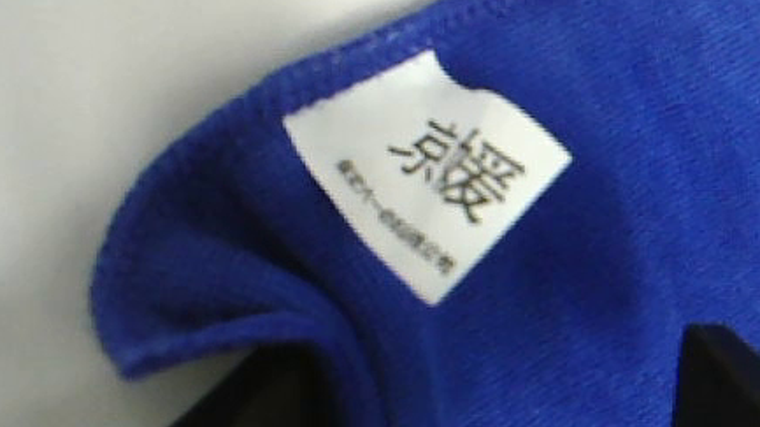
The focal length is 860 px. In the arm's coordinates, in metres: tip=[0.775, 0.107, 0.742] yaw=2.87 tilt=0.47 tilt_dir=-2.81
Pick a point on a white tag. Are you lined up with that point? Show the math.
White tag: pixel (429, 176)
Spot straight below the gripper: (472, 374)
Offset right in the picture ≈ -0.007 m
Offset up in the picture ≈ 0.030 m
Picture right, in the arm's axes = (cos(yaw), sin(yaw)) = (cos(2.87), sin(2.87)) = (-0.963, 0.268)
Picture up, in the arm's axes = (-sin(yaw), cos(yaw)) = (-0.268, -0.963)
Move = offset right × picture right + offset up × picture up = -0.007 × (-0.963, 0.268) + 0.030 × (-0.268, -0.963) = (-0.001, -0.031) m
Goal = tip + move = (0.775, 0.107) + (-0.001, -0.031) = (0.774, 0.076) m
Distance to move = √((-0.001)² + (-0.031)²) = 0.031 m
Lined up (within 0.02 m)? 0.031 ≥ 0.02, so no
